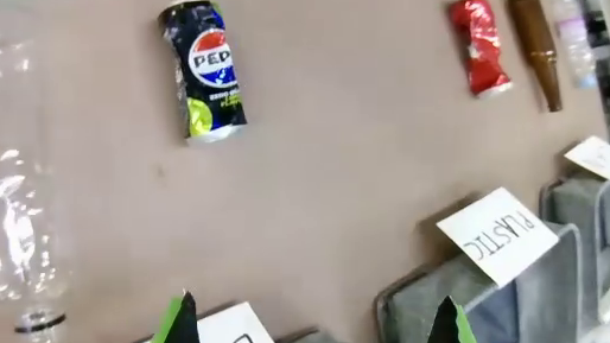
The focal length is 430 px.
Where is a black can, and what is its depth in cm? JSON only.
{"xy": [202, 67], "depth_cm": 31.1}
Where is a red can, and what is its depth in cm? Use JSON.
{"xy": [478, 45], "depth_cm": 47.1}
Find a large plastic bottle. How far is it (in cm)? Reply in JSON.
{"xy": [5, 153], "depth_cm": 28.7}
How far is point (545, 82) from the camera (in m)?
0.556
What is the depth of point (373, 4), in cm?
44.0
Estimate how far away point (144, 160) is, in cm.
33.7
